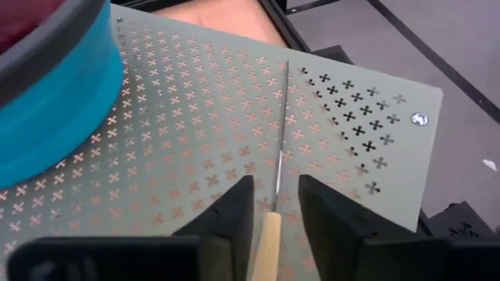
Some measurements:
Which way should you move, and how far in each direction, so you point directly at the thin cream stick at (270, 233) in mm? 1 mm left; 31 mm down
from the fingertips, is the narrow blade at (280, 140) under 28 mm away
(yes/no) no
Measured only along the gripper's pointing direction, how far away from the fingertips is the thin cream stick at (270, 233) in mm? 6 mm
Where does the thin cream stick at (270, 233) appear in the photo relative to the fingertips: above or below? below
